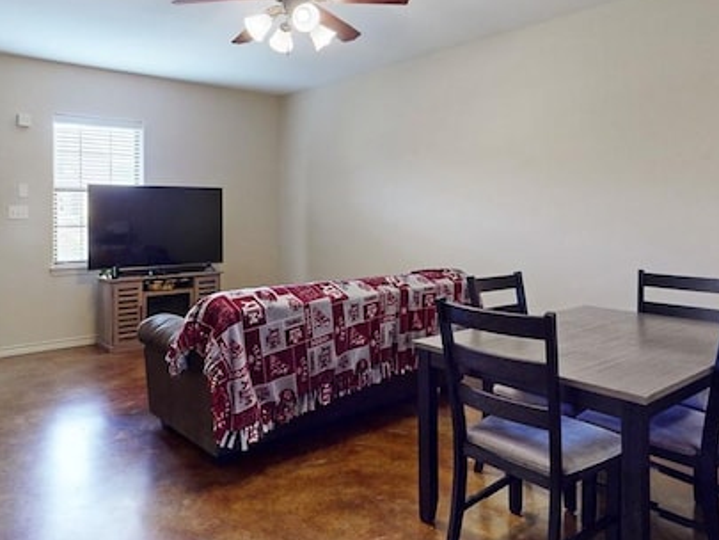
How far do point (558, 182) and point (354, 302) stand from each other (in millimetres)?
1930

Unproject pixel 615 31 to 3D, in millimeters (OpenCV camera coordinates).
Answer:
(1606, -1517, 3924)

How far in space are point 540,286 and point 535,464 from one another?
8.34ft

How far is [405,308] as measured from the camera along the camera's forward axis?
3482mm

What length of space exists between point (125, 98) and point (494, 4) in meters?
3.46

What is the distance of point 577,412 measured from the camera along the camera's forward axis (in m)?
2.68

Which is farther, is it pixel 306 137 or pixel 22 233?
pixel 306 137

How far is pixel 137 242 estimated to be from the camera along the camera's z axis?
530cm

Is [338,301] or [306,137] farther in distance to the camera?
[306,137]

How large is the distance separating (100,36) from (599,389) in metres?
4.15

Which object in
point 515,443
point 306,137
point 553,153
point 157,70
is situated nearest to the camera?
point 515,443

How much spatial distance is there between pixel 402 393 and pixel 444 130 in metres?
2.33

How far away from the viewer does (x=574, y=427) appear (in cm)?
224

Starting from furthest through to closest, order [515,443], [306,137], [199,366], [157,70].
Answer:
[306,137] > [157,70] > [199,366] > [515,443]

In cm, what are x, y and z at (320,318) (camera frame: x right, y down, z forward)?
(-21, 25, 304)

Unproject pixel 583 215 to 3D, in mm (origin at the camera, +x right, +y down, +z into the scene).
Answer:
(1482, -366, 4156)

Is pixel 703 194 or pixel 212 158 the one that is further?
pixel 212 158

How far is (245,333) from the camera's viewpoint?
8.92ft

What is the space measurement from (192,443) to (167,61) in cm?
344

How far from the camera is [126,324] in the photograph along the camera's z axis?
5175mm

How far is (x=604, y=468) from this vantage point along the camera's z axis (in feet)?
6.84

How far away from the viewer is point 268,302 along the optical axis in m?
2.83

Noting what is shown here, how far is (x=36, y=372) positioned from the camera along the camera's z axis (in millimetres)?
4416
